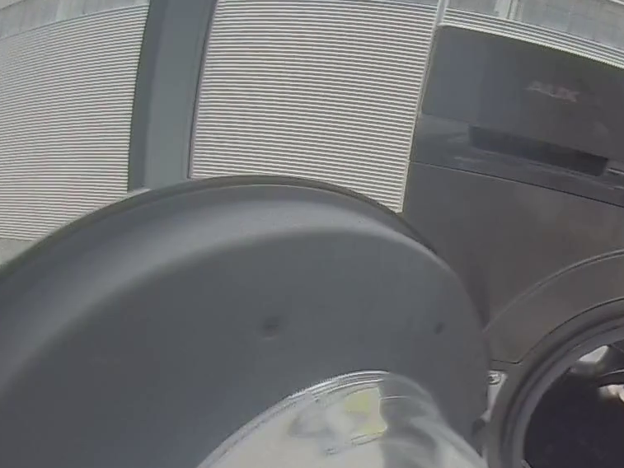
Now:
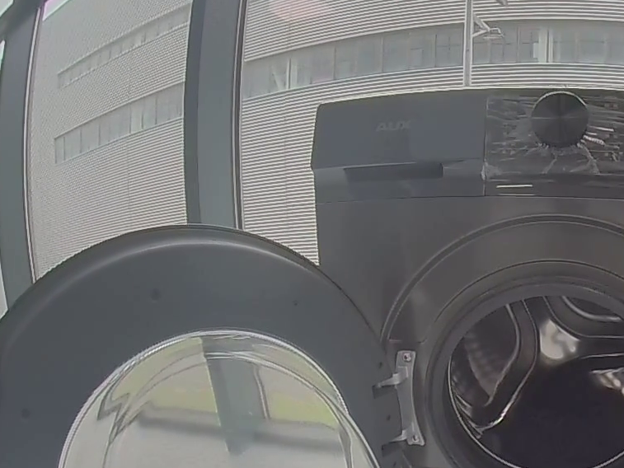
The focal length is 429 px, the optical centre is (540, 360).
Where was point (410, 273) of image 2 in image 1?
[528, 283]
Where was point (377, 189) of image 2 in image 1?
[512, 167]
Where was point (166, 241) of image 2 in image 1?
[302, 212]
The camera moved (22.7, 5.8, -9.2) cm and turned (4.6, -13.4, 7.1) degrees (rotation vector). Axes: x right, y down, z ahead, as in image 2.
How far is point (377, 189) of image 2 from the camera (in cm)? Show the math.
Same point in image 1: (512, 167)
Lens distortion: too large to triangulate
Depth by eye ~ 45.4 cm
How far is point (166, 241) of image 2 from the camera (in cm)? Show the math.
Same point in image 1: (302, 212)
Lens distortion: too large to triangulate
Depth by eye ~ 25.6 cm
